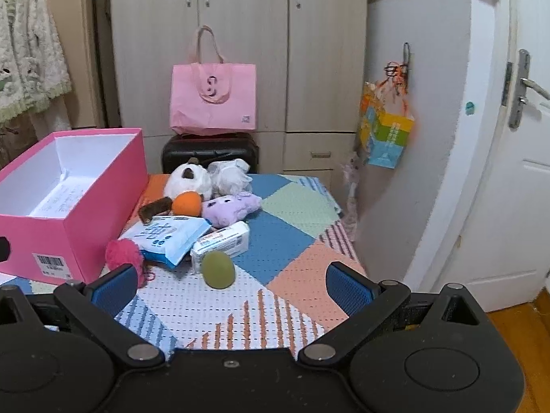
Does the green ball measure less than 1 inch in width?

No

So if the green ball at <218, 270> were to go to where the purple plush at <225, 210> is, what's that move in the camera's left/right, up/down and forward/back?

Right by 0 inches, up by 3 inches, forward by 3 inches

